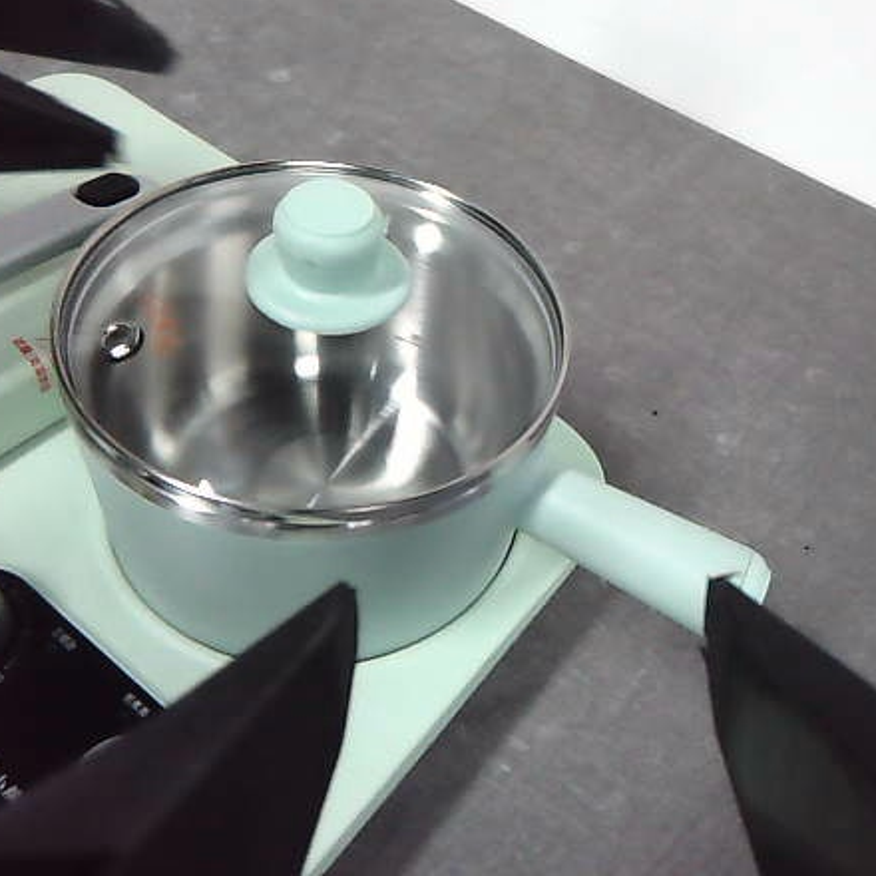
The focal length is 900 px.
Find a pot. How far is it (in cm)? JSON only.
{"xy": [361, 317], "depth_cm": 26.6}
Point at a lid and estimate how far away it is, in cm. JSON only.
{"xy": [299, 343], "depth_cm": 28.1}
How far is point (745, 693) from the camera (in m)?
0.102
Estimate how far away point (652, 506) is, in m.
0.293
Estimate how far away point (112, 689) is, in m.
0.284
